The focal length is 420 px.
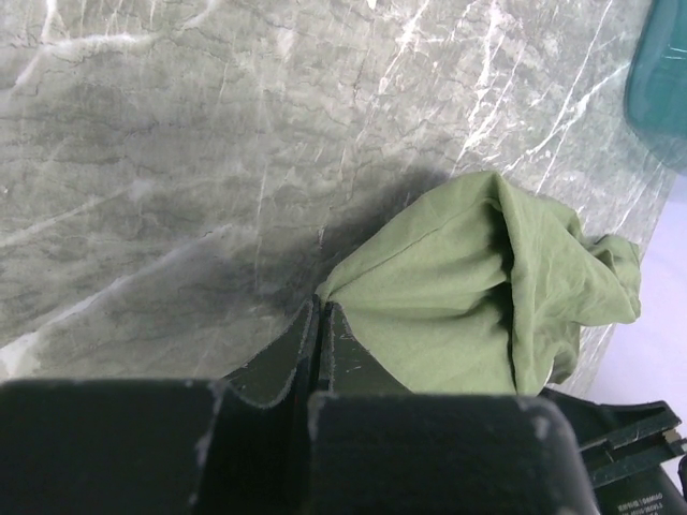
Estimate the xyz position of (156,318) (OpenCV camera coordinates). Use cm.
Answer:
(-7.0, 2.2, 15.8)

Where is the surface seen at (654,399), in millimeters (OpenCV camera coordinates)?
(452, 202, 601)

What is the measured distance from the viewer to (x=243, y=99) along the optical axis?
15.2 cm

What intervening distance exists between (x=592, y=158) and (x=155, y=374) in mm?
384

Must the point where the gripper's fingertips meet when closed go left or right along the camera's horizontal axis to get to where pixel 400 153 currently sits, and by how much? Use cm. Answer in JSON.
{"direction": "right", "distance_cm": 3.6}

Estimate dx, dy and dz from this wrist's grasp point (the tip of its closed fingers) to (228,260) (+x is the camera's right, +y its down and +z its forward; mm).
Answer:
(-40, -18, 20)

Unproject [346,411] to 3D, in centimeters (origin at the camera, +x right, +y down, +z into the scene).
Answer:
(0.0, 1.2, 3.3)

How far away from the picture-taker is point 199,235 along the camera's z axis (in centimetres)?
15.9

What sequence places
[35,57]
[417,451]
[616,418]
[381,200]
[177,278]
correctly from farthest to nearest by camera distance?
[616,418] → [381,200] → [177,278] → [35,57] → [417,451]

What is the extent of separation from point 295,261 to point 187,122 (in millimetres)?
76

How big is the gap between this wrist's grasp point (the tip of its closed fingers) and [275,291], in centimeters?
4.8

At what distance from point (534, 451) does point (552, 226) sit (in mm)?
247

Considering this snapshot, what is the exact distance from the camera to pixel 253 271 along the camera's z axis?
0.180 meters

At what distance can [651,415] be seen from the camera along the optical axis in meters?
0.296

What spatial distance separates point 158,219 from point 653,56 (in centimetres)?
41.7

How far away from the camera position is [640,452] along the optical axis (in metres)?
0.290

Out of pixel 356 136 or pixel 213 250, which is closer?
pixel 213 250

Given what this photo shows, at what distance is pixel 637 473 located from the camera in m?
0.289

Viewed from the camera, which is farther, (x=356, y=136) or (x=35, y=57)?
(x=356, y=136)

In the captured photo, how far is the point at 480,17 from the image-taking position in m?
0.219

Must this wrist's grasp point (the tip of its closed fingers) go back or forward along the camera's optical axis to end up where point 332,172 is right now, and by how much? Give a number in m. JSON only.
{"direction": "forward", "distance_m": 0.040}

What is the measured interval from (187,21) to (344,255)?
0.119 meters

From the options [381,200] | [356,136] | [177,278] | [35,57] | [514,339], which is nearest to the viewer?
[35,57]

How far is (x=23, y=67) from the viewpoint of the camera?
0.365 feet

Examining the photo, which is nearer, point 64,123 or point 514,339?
point 64,123

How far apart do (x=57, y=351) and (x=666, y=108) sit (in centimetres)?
46.4

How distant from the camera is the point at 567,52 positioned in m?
0.286
